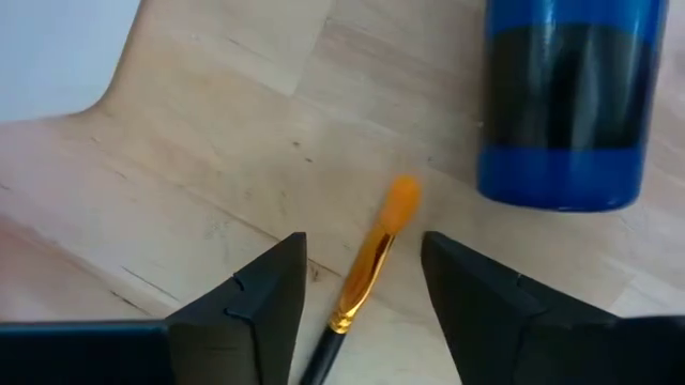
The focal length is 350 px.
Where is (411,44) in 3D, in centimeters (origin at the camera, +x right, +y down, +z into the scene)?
(1.7, -3.6, 8.5)

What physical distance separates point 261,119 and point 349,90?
0.025 meters

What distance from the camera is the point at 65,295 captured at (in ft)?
0.383

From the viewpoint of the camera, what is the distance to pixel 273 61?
9.1 centimetres

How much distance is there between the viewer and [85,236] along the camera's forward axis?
11.1 cm

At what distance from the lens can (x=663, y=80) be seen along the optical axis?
7.9 centimetres

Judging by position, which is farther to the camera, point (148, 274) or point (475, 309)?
point (148, 274)

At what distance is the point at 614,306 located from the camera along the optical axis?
9.1cm

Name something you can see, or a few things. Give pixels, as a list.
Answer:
- blue-and-black paint bottle (562, 102)

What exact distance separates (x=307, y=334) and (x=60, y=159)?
0.093 metres

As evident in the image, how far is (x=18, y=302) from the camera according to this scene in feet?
0.394

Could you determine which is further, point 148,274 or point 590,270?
point 148,274

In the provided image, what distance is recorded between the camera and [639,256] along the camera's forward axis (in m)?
0.087

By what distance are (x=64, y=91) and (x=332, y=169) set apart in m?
0.081

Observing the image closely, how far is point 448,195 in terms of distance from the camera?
0.091m

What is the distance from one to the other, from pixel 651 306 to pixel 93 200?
0.528ft

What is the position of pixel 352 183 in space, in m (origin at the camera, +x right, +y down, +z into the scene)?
(0.003, -0.002, 0.095)
